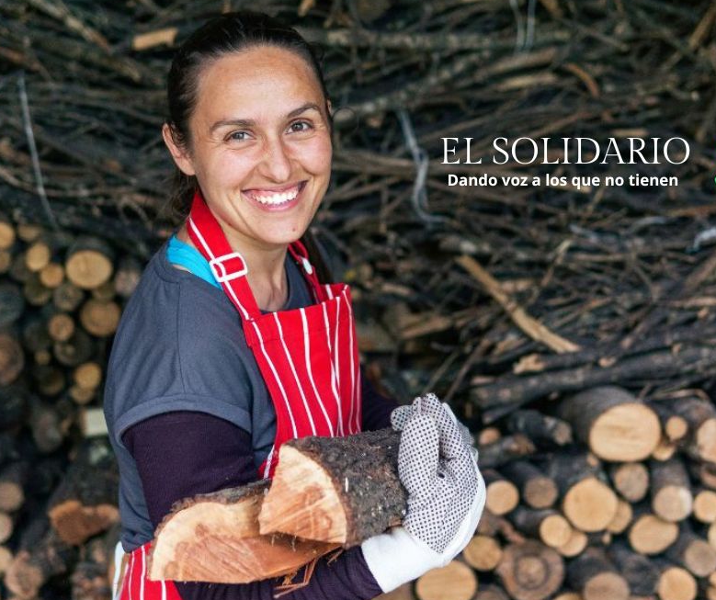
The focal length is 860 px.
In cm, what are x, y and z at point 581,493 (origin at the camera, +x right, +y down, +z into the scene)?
(66, 58, 256)

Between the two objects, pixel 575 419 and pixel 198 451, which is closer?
pixel 198 451

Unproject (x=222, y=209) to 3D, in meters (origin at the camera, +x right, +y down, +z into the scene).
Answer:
(-0.25, -0.17, 1.60)

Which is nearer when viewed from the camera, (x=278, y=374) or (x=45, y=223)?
(x=278, y=374)

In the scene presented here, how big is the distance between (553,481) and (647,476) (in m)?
0.32

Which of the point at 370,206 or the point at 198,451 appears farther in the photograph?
the point at 370,206

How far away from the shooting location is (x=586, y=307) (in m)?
2.91

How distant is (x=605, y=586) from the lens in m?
2.54

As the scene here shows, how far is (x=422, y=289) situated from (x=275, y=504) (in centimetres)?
195

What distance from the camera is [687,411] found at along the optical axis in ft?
8.66

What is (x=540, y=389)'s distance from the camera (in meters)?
2.82

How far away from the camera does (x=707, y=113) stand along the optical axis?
10.3 ft

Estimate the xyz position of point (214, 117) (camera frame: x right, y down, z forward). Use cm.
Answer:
(-26, -33, 154)

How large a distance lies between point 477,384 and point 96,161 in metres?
1.45

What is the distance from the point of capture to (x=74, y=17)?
277cm

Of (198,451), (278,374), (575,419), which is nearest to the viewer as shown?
(198,451)

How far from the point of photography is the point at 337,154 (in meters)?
2.92

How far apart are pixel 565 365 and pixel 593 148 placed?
0.83m

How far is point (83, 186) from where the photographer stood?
287 cm

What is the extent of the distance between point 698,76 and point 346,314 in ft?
6.51

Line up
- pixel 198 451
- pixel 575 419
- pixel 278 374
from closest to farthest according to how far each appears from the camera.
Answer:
pixel 198 451 < pixel 278 374 < pixel 575 419

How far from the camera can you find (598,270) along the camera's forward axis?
3077 millimetres

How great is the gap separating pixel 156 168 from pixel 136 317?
4.90ft
